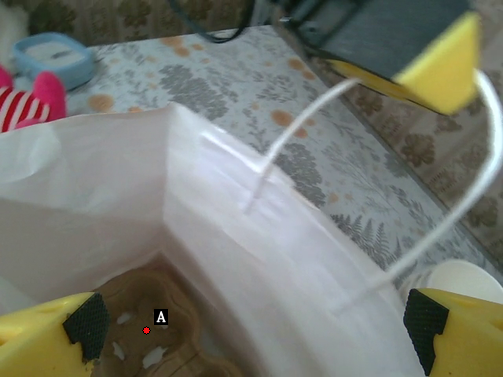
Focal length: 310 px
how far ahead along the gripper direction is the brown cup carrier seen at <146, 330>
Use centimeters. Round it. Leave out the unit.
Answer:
17
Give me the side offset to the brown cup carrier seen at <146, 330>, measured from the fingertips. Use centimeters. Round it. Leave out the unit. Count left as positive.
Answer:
12
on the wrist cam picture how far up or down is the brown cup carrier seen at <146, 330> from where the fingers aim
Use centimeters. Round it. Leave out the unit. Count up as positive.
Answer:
-21
